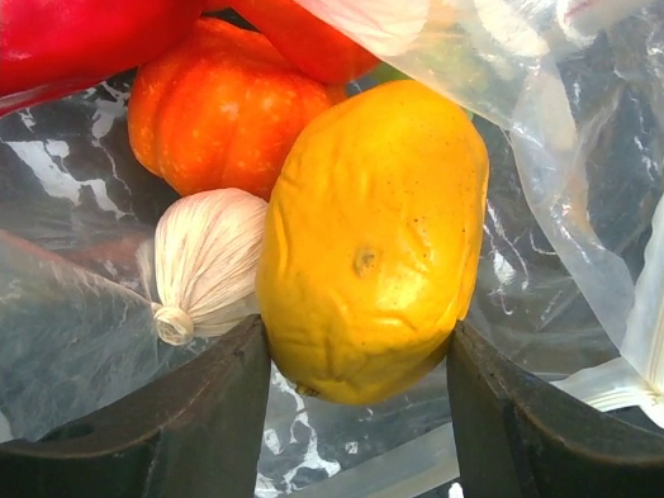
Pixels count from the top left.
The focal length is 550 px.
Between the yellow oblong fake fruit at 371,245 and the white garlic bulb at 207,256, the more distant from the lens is the white garlic bulb.
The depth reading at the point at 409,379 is 13.3 cm.
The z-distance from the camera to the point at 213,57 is 17.6 cm.
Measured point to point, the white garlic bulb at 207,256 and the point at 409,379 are 6.3 cm apart.
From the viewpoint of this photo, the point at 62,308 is 21.5 cm away.
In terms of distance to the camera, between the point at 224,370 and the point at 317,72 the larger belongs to the point at 317,72.
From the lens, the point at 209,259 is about 14.9 cm away.
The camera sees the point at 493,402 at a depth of 9.4 cm.
